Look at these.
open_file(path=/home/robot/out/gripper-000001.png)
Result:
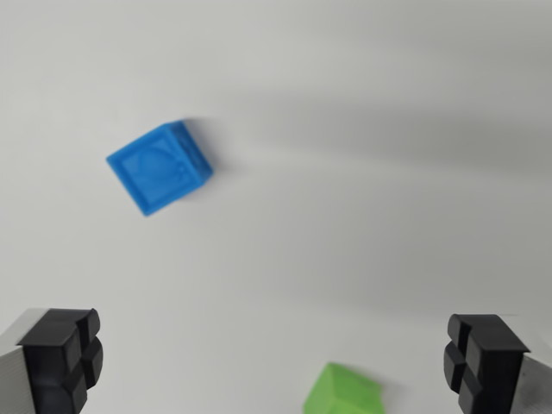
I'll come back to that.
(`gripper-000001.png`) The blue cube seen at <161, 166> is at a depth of 33.9 cm.
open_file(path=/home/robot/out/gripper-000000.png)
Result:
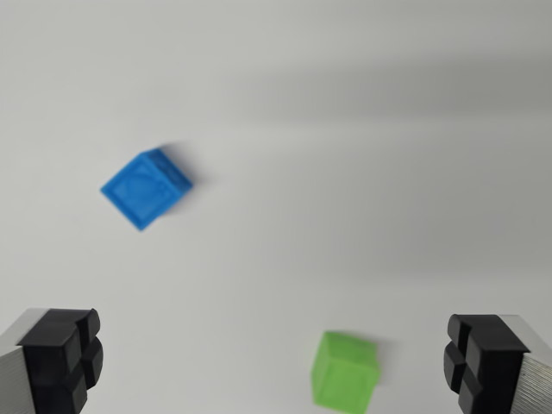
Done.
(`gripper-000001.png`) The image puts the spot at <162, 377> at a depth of 43.5 cm.
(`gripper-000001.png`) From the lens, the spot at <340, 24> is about 36.1 cm away.
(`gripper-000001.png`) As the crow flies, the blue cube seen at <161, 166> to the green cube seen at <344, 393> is 25.1 cm.
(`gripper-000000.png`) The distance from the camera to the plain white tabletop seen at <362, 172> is 44.7 cm.
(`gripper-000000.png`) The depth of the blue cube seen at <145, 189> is 40.6 cm.
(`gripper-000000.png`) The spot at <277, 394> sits 50.1 cm from the camera.
